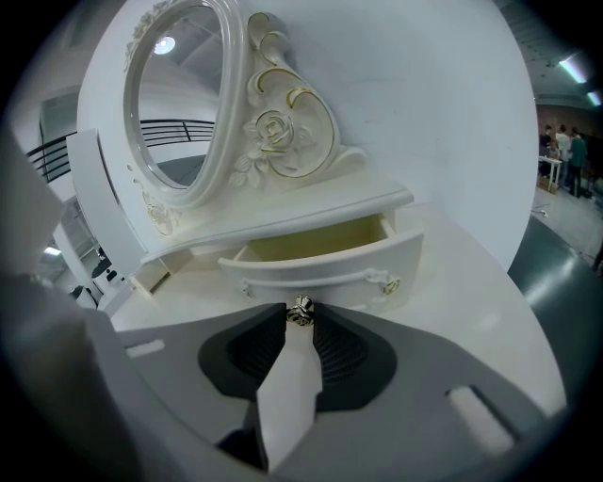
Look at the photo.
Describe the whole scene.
A gripper reaches towards an ornate white dressing table with an oval mirror, carved flowers and gold trim. A drawer in the middle is open, with the gripper at a decorative knob. Behind it is a large indoor space with ceiling lights, a black railing and a few people in the distance on the right.

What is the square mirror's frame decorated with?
The mirror is oval, not square; carved floral decoration surrounds it.

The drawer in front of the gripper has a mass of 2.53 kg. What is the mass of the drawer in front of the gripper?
The drawer has a mass of 2.53 kg.

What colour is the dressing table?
White, with gold accents.

Depth-wise, how much farther is point [433, 261] than point [391, 259]?
36 millimeters.

distance from point [433, 261] to the spot at pixel [325, 266]?
139 millimeters.

